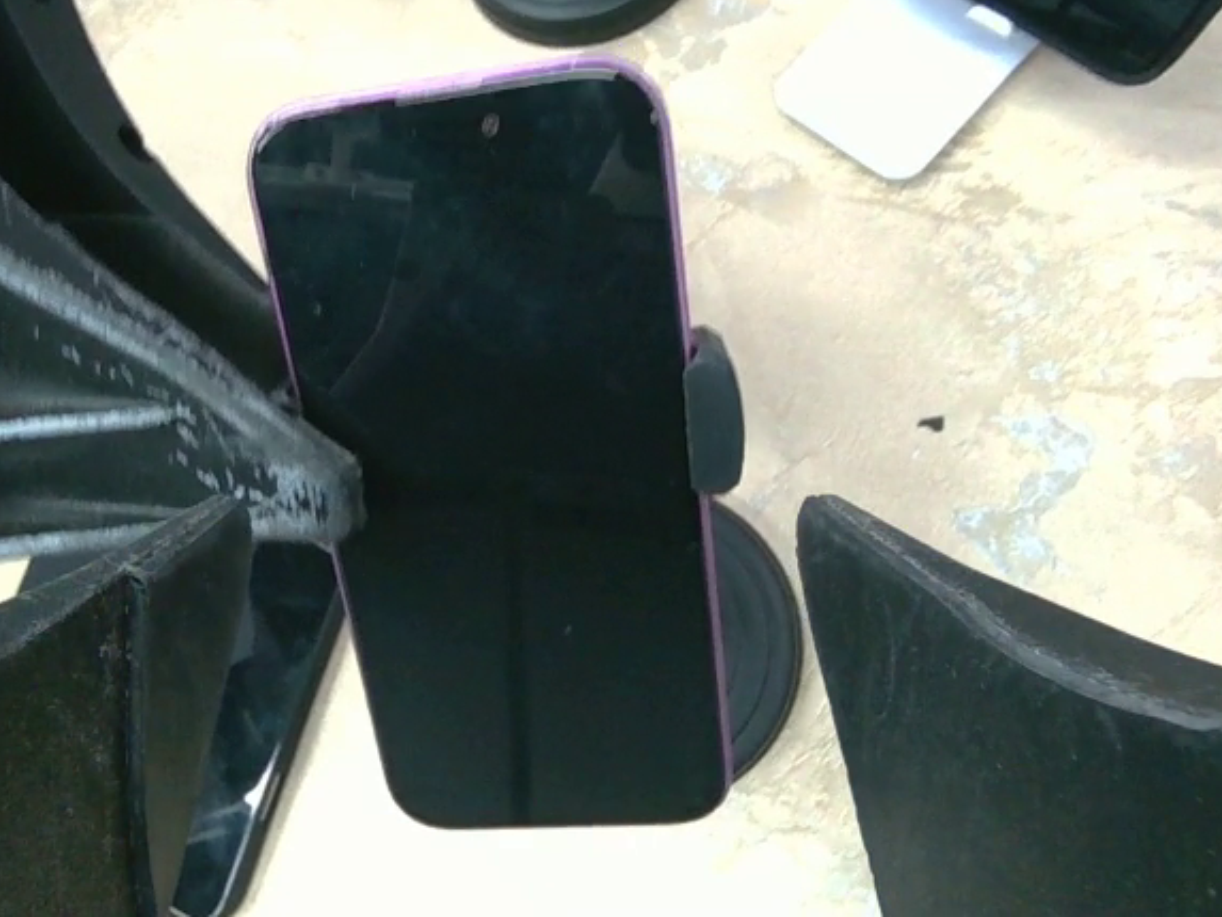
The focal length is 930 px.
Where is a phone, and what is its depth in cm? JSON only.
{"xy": [461, 197], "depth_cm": 14.9}
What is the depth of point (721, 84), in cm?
37.4
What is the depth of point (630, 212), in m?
0.147
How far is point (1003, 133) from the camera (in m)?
0.340
